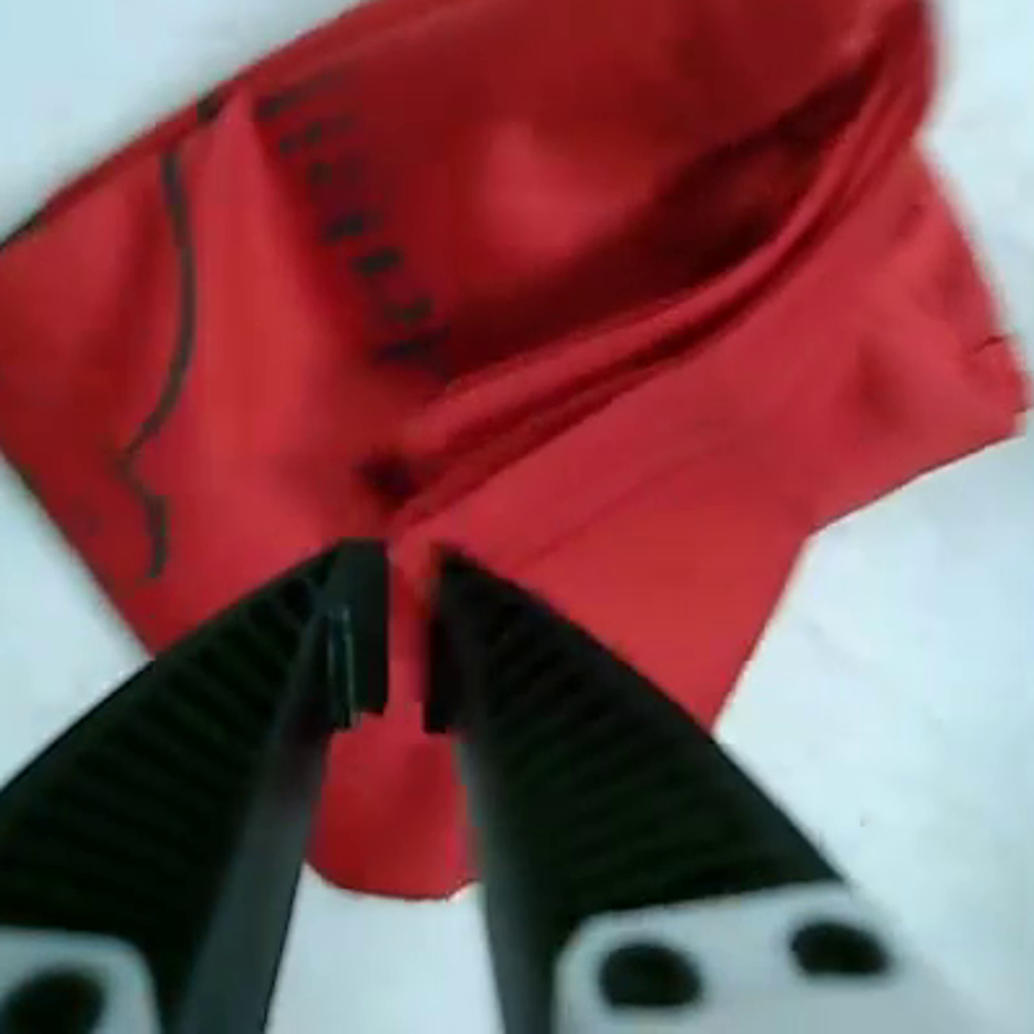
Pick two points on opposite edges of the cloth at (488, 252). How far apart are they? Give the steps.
Real size ≈ 13.2 cm
Endpoints: (337, 20), (748, 652)
Apparent size = √((748 − 337)² + (652 − 20)²) = 754 px
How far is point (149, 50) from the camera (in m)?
0.204
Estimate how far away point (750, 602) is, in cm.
20.7
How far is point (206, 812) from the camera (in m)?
0.091
